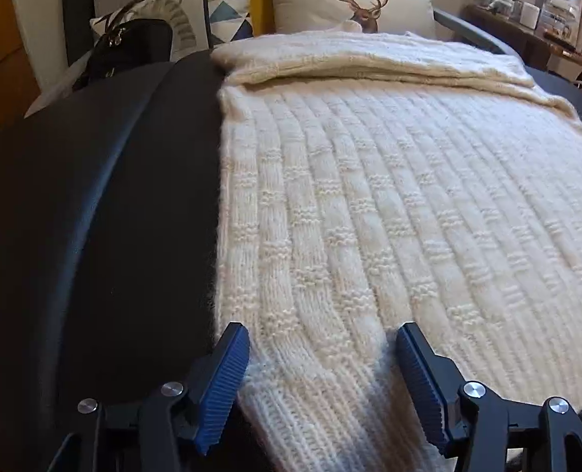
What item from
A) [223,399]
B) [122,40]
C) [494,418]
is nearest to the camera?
[494,418]

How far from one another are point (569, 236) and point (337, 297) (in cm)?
16.6

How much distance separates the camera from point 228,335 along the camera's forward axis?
104 mm

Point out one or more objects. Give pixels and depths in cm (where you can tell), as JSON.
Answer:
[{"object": "deer", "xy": [356, 3], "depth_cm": 66.8}, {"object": "thick band", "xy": [376, 63]}, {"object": "cream cable-knit garment", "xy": [401, 218]}, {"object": "black handbag", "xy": [136, 43], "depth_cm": 60.3}, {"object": "dark round table", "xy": [76, 242], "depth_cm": 18.4}, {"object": "cluttered desk", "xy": [522, 29], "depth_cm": 73.3}]

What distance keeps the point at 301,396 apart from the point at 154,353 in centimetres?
7.3

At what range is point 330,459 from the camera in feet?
0.283

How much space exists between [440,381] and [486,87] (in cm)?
35.4

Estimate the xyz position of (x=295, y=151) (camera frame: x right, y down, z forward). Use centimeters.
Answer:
(0.2, -5.5, 19.5)

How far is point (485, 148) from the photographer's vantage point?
0.653ft

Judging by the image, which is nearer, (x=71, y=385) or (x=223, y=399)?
(x=223, y=399)

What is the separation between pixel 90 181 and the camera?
0.751 ft

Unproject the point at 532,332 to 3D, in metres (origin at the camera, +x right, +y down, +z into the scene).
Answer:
(0.113, 0.045, 0.107)

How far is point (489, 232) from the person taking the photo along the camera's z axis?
14.6 cm

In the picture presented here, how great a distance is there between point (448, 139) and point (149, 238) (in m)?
0.221

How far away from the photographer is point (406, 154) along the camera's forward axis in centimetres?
19.2

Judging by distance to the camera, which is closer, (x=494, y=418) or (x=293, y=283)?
(x=494, y=418)

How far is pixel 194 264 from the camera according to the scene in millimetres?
157

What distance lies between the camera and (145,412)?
0.064m
